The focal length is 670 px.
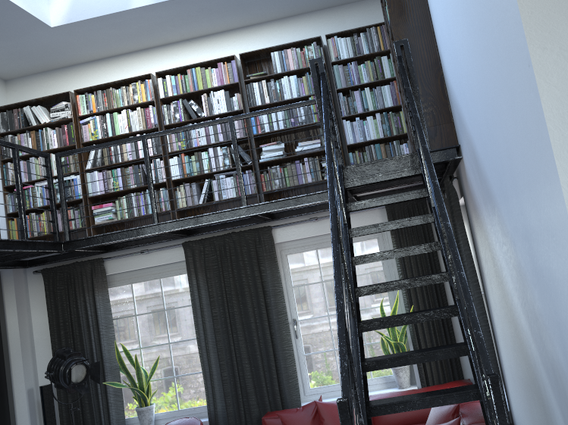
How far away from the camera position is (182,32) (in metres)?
6.96

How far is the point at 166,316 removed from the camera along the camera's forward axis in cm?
717

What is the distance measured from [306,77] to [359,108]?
2.05ft

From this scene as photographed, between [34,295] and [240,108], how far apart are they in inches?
117

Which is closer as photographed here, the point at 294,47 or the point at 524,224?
the point at 524,224

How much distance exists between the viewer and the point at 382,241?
268 inches

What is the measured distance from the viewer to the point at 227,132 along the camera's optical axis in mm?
6772

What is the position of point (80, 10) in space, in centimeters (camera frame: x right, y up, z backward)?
(-192, 190, -630)

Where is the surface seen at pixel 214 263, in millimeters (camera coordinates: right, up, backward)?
(-702, -509, -6891)

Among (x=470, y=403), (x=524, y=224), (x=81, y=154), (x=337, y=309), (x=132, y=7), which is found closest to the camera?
(x=524, y=224)

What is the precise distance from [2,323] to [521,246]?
18.6 feet

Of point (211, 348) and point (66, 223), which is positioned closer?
point (66, 223)

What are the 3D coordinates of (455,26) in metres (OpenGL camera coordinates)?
(0.94, 1.02, -3.60)

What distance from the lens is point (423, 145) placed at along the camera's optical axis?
3809 mm

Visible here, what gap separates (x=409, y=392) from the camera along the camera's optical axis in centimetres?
625

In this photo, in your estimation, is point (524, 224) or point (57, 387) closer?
point (524, 224)

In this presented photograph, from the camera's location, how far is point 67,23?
6.31 metres

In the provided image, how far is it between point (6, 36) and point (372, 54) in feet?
11.5

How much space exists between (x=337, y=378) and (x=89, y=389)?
250cm

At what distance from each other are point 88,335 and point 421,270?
3422 mm

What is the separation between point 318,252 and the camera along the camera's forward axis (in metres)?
6.93

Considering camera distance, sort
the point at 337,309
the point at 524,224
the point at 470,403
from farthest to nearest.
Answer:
the point at 470,403, the point at 337,309, the point at 524,224

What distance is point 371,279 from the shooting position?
6820 mm
